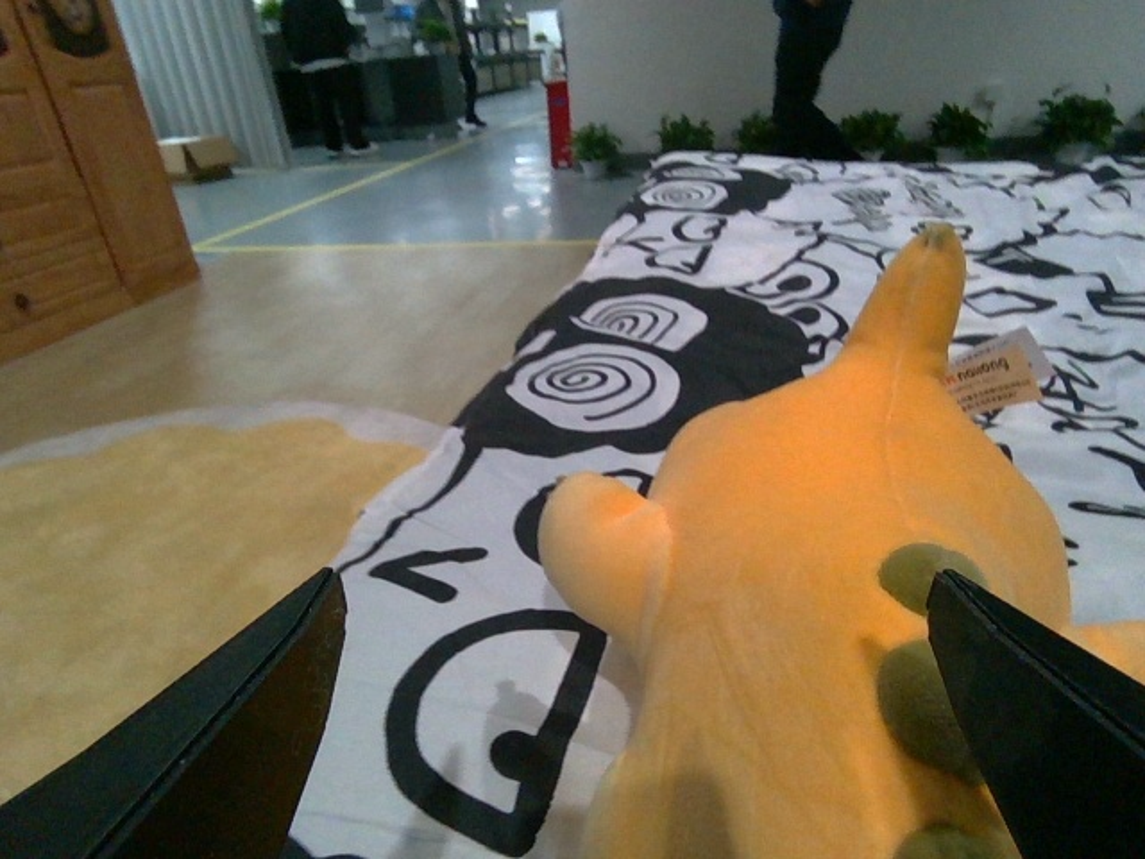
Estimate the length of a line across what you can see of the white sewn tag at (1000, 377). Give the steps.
True size ≈ 2.4 cm
Edge pixels: (985, 340), (1011, 405)
Size in the image = √((1011 - 985)² + (405 - 340)²) = 70 px
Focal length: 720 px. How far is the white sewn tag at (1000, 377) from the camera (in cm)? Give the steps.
Distance from the camera = focal length · true size / size in the image = 720 · 2.4 / 70 = 24.7 cm
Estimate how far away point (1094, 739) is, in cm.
7.4
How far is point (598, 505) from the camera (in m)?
0.23
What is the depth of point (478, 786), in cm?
23.0
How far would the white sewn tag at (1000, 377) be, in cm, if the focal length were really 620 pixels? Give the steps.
Distance from the camera = focal length · true size / size in the image = 620 · 2.4 / 70 = 21.3 cm
